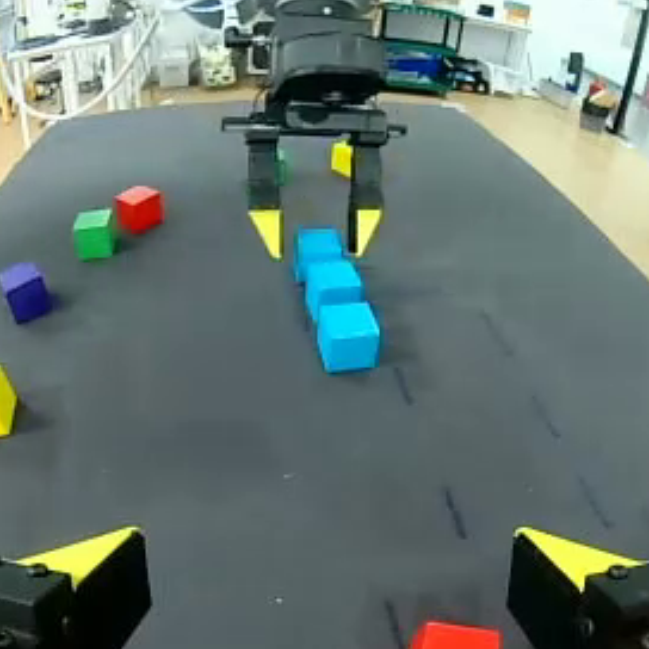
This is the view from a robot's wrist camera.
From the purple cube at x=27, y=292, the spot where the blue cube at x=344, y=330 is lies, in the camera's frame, 22 cm to the right, 3 cm down and 1 cm back.
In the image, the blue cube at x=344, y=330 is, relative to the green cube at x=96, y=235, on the right.
